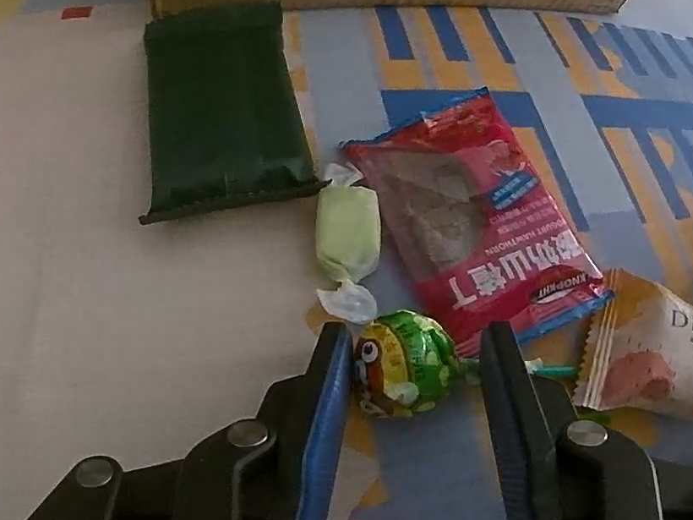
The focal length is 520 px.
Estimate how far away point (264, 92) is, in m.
0.156
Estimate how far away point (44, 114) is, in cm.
14.2
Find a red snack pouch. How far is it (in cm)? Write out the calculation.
Location: (485, 243)
Opposite edges: (401, 260), (546, 189)
Apparent span = sqrt((546 - 401)**2 + (260 - 189)**2) = 161 px
True span ~ 4.8 cm
Depth = focal length * true span / apparent span = 520 * 4.8 / 161 = 15.5 cm
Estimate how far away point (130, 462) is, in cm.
10.1
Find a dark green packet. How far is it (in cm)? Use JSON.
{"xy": [226, 132], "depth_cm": 14.4}
